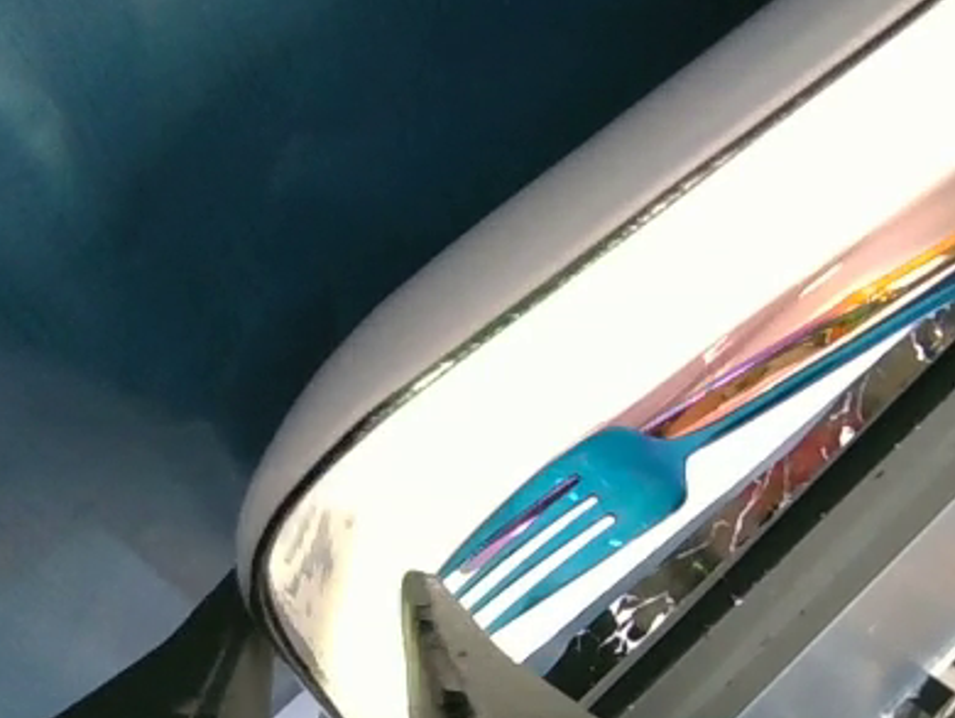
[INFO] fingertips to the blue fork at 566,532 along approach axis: 1.0 in
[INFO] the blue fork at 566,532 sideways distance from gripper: right 1.6 in
